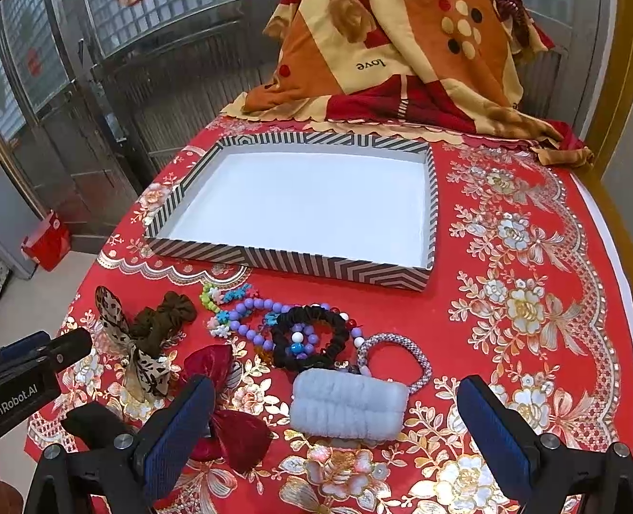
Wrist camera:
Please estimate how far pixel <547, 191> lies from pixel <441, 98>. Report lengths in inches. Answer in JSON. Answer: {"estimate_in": 10.3}
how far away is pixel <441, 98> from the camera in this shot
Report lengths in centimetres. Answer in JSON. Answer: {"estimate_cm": 47.3}
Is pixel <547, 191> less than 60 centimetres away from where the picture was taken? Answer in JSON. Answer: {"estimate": true}
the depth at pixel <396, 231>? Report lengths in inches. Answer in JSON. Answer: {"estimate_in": 12.6}
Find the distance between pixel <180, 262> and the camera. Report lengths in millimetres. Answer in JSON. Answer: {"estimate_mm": 335}
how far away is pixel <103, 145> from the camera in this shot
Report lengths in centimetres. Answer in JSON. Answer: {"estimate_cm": 96.2}
